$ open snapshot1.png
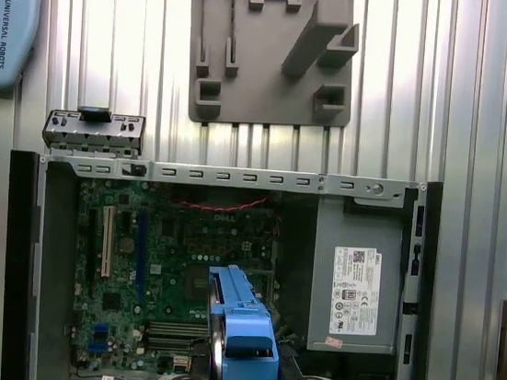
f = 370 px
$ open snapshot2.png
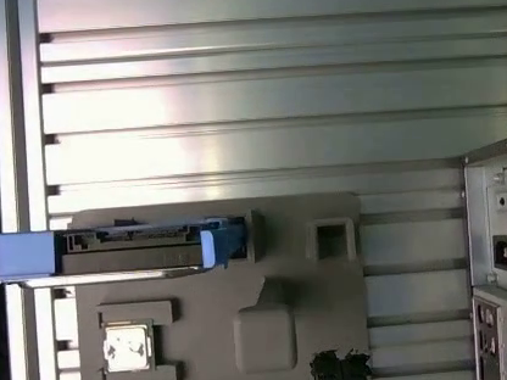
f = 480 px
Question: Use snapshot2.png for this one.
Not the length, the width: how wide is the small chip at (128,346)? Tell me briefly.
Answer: Approximately 1.3 inches.

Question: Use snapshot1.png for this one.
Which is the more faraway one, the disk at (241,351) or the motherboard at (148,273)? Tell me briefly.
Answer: The motherboard is the more distant one.

